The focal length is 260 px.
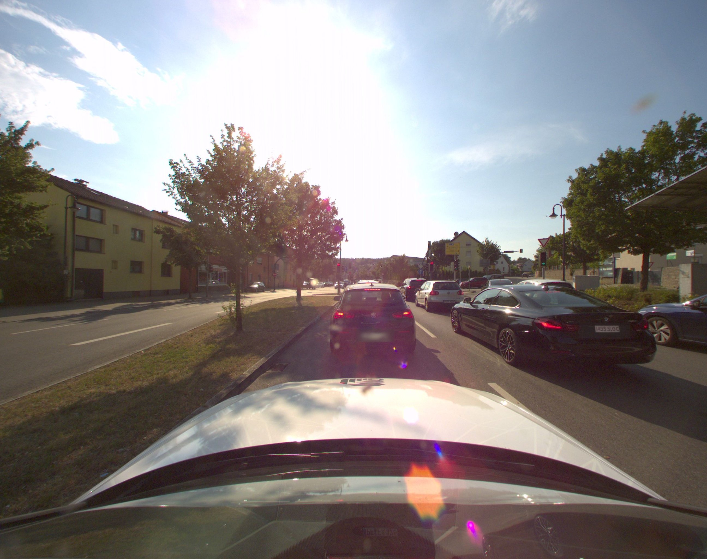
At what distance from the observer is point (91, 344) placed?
664cm

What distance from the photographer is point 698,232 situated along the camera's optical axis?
11.1m

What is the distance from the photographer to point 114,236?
20.7 m

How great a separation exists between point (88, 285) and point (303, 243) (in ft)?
54.9

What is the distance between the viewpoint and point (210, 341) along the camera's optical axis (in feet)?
20.2

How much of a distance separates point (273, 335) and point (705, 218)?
60.3 ft

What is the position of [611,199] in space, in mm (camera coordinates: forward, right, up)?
(13284, 12705, 3889)

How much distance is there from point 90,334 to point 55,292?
14.8 m

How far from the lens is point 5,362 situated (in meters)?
5.13

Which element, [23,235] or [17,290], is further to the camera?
[17,290]

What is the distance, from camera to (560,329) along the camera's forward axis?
13.0 ft

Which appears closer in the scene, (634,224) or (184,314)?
(184,314)

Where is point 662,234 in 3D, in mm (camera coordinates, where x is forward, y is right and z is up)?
(11694, 13429, 1904)

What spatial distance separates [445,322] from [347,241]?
22.7 meters

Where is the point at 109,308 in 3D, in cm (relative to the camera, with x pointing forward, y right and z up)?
(1579, -1485, -177)

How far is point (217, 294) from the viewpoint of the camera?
30.6 metres

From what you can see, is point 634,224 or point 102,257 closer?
point 634,224

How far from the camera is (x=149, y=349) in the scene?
552 centimetres

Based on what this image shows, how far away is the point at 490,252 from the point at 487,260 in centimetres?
318

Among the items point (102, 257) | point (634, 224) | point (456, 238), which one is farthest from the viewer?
point (456, 238)

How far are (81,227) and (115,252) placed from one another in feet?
9.44

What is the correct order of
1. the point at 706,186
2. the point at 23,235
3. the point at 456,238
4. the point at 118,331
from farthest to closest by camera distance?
the point at 456,238 → the point at 23,235 → the point at 706,186 → the point at 118,331

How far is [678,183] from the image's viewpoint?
8.79m
